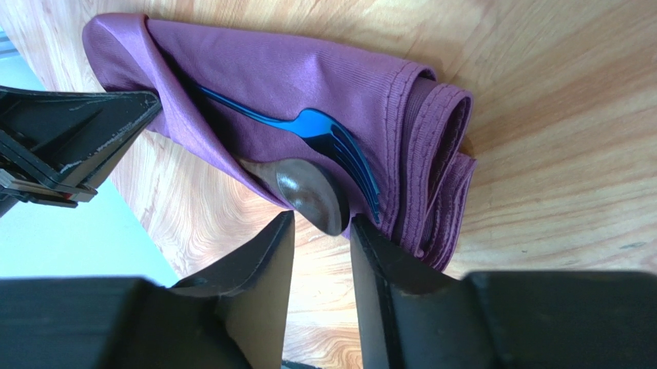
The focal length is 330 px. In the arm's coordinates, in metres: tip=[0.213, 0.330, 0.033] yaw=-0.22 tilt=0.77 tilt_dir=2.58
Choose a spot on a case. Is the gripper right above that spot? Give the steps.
Case: at (308, 77)
Spot straight below the gripper: (322, 221)
Error right in the picture ≈ -0.011 m
Error up in the picture ≈ 0.061 m
Picture right, in the arm's axes = (cos(yaw), sin(yaw)) = (cos(-0.22), sin(-0.22)) = (0.976, -0.218)
Picture up, in the arm's axes = (-sin(yaw), cos(yaw)) = (0.218, 0.976)
Move = error right × picture right + error up × picture up = -0.011 × (0.976, -0.218) + 0.061 × (0.218, 0.976) = (0.003, 0.062) m
Goal = tip + move = (0.213, 0.330) + (0.003, 0.062) = (0.216, 0.392) m
Distance to move = √(0.003² + 0.062²) = 0.062 m
Lined up (within 0.02 m)? 0.062 ≥ 0.02, so no
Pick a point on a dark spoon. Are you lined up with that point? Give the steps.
Dark spoon: at (312, 196)
Spot straight below the gripper: (322, 221)
Error right in the picture ≈ -0.002 m
Error up in the picture ≈ 0.015 m
Picture right, in the arm's axes = (cos(yaw), sin(yaw)) = (cos(-0.22), sin(-0.22)) = (0.976, -0.218)
Picture up, in the arm's axes = (-sin(yaw), cos(yaw)) = (0.218, 0.976)
Move = error right × picture right + error up × picture up = -0.002 × (0.976, -0.218) + 0.015 × (0.218, 0.976) = (0.001, 0.015) m
Goal = tip + move = (0.213, 0.330) + (0.001, 0.015) = (0.214, 0.345) m
Distance to move = √(0.001² + 0.015²) = 0.015 m
Lined up (within 0.02 m)? 0.015 < 0.02, so yes
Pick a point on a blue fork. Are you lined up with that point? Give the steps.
Blue fork: at (339, 146)
Spot straight below the gripper: (322, 221)
Error right in the picture ≈ 0.004 m
Error up in the picture ≈ 0.038 m
Picture right, in the arm's axes = (cos(yaw), sin(yaw)) = (cos(-0.22), sin(-0.22)) = (0.976, -0.218)
Picture up, in the arm's axes = (-sin(yaw), cos(yaw)) = (0.218, 0.976)
Move = error right × picture right + error up × picture up = 0.004 × (0.976, -0.218) + 0.038 × (0.218, 0.976) = (0.012, 0.036) m
Goal = tip + move = (0.213, 0.330) + (0.012, 0.036) = (0.225, 0.366) m
Distance to move = √(0.012² + 0.036²) = 0.038 m
Lined up (within 0.02 m)? 0.038 ≥ 0.02, so no
